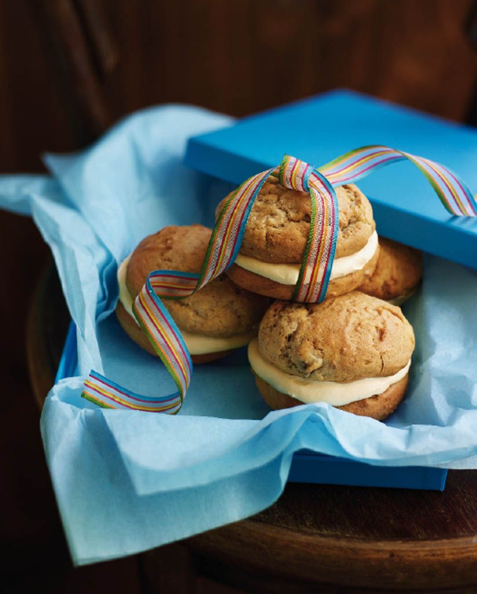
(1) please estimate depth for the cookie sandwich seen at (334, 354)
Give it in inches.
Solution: 17.5 in
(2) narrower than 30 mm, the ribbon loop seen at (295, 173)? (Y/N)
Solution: Y
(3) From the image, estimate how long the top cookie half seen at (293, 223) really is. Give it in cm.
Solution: 6.7 cm
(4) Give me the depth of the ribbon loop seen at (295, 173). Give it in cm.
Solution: 45.9 cm
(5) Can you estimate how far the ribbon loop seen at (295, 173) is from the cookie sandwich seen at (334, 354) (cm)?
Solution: 7.9 cm
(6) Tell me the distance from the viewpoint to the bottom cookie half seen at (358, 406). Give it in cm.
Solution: 45.3 cm
